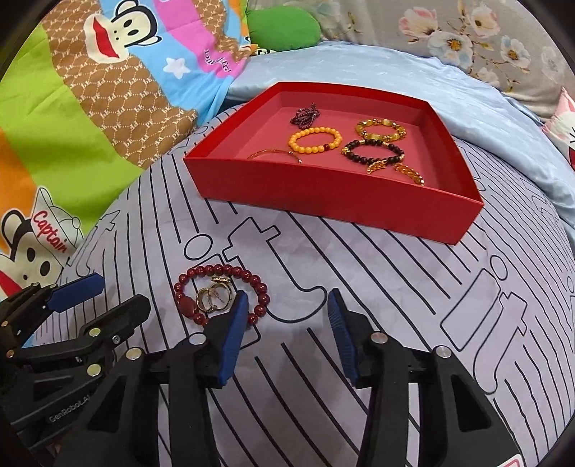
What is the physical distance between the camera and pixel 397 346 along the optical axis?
68mm

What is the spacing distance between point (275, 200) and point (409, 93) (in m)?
0.351

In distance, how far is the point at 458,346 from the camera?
0.106 meters

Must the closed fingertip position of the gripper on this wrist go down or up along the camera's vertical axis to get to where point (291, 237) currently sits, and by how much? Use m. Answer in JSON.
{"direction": "up", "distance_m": 0.040}

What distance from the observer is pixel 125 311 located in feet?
0.323

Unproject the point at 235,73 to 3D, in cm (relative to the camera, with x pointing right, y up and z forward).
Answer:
(-11.7, 37.1, 37.9)

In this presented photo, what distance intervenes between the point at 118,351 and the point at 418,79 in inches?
28.04

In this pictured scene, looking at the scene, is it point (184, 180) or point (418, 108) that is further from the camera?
point (418, 108)

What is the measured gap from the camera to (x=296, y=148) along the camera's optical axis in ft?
0.773

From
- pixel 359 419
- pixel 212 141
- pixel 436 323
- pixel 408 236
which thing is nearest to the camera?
pixel 359 419

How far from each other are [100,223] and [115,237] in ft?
0.183

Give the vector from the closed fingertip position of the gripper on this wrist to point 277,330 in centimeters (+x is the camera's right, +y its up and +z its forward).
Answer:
(-0.8, -1.9, 0.2)

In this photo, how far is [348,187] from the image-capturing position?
14.4cm

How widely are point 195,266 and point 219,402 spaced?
0.340ft

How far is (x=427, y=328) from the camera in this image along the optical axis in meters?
0.118

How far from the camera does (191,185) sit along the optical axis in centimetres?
22.3

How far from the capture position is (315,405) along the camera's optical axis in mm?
101

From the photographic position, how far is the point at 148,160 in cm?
28.3

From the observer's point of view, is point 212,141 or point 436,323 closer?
point 436,323

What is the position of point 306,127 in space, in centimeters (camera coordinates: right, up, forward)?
(2.4, 15.4, 27.2)

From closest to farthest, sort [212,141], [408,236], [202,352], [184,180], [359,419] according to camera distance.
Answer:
[202,352]
[359,419]
[408,236]
[212,141]
[184,180]

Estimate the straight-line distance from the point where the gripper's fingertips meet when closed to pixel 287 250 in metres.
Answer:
0.046

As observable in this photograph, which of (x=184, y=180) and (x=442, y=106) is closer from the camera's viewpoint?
(x=184, y=180)

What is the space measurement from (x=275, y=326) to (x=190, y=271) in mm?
78

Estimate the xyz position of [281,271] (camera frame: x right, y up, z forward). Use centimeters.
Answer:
(-0.5, -2.0, 15.5)

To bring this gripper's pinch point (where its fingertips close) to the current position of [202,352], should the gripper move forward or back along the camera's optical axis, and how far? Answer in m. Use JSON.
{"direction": "back", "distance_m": 0.058}

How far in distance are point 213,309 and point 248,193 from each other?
0.320 feet
